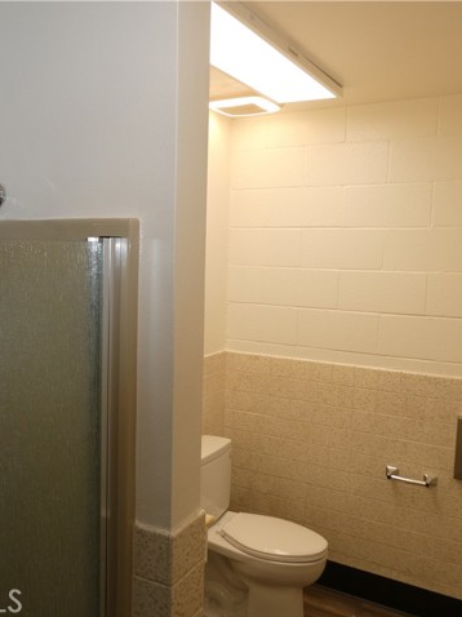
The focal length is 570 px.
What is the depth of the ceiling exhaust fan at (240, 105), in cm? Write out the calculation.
Edges: (211, 110), (276, 103)
Real span ≈ 31.4 cm
Span in the image = √((276 − 211)² + (110 − 103)²) = 65 px
Depth = focal length × real span / span in the image = 570 × 31.4 / 65 = 275.4 cm
